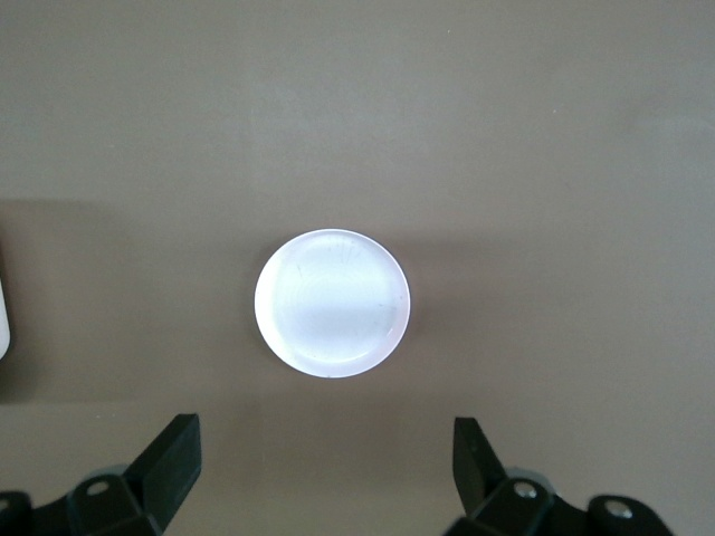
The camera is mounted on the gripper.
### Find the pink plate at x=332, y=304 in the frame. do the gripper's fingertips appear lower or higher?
The gripper's fingertips are lower in the frame.

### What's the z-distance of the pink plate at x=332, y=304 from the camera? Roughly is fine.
Looks like 53 centimeters.

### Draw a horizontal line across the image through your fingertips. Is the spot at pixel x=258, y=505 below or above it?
In the image, the spot at pixel x=258, y=505 is below the fingertips.

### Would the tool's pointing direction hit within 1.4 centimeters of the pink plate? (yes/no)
No

